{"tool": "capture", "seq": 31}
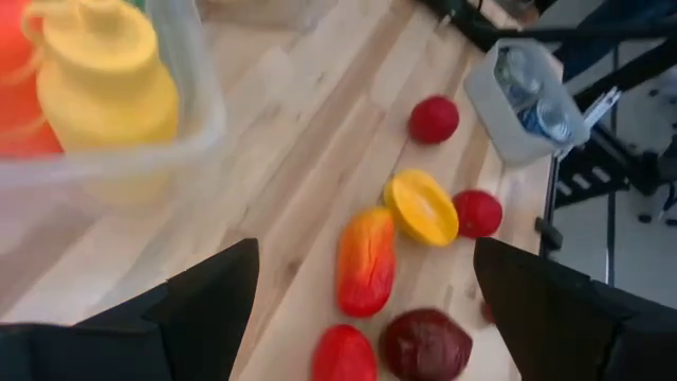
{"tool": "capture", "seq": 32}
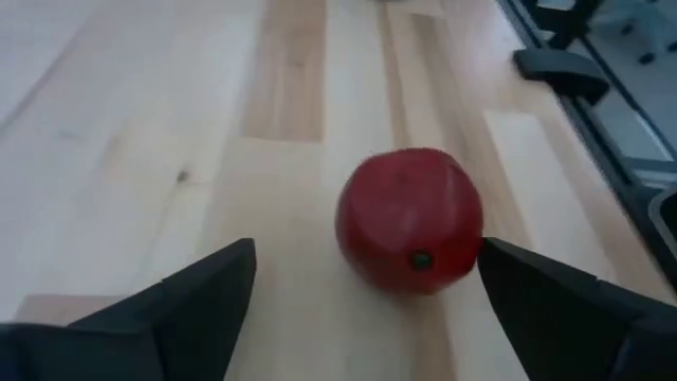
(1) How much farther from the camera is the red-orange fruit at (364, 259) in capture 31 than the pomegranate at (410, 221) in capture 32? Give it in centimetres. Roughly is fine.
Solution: 24 centimeters
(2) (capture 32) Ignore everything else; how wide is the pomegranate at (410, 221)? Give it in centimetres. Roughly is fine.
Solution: 4 centimeters
